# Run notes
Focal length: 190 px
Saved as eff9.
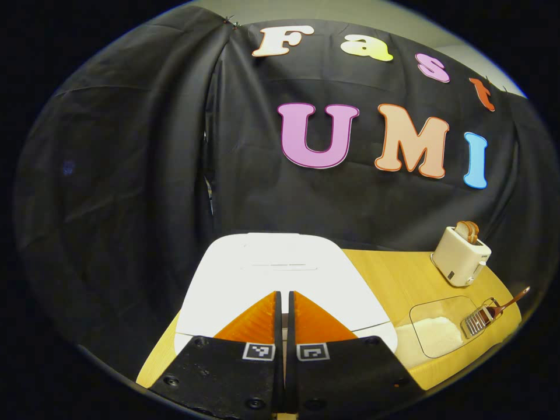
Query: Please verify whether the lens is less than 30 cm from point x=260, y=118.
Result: no
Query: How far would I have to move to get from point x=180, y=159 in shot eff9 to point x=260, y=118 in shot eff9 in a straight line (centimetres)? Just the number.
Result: 34.1
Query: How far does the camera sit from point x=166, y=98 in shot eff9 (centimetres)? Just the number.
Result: 41.4
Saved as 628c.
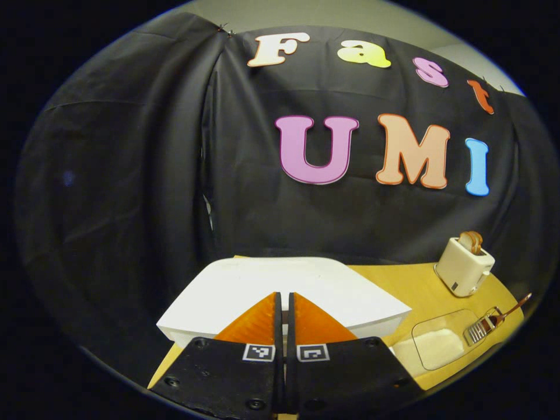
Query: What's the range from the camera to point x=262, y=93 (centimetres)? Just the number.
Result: 60.6
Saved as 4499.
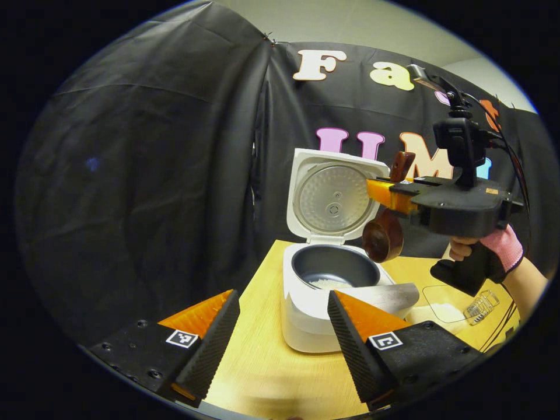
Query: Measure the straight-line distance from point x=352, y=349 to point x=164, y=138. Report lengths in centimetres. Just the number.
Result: 57.3
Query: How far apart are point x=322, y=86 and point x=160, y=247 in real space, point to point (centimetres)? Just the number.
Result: 99.2
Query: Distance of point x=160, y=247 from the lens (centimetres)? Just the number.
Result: 45.2
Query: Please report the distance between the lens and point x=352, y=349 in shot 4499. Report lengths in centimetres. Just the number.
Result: 6.5
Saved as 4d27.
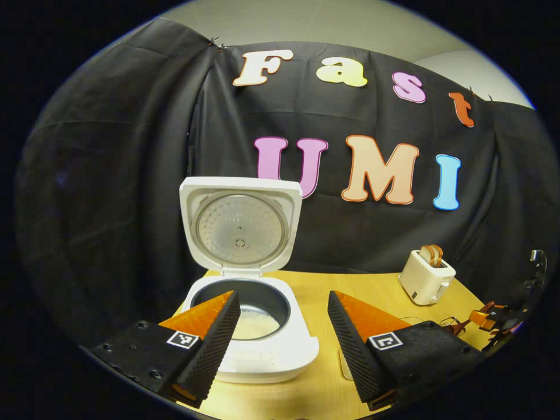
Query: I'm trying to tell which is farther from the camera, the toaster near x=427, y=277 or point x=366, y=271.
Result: point x=366, y=271
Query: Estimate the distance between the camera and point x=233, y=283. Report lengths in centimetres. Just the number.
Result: 37.1
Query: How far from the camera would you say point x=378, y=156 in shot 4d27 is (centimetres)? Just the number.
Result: 61.3
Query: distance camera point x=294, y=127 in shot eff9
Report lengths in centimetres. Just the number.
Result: 62.1
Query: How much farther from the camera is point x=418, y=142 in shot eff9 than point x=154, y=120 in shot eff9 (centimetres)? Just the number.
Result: 8.6
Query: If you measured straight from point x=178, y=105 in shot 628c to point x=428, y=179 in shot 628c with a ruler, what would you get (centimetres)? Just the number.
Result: 92.8
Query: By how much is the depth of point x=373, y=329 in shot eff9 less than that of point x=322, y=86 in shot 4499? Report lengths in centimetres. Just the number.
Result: 57.4
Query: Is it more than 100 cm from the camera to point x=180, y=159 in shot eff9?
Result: no
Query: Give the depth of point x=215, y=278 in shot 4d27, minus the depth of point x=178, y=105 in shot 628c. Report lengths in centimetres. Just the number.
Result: -9.6
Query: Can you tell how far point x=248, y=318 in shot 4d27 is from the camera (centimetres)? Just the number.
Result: 36.1
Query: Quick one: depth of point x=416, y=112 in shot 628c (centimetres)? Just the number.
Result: 46.0
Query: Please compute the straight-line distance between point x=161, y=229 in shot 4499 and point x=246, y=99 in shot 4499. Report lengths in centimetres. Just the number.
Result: 65.4
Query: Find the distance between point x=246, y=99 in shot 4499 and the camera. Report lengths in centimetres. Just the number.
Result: 65.2
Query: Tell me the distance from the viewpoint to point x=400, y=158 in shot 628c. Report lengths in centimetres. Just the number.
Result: 52.0
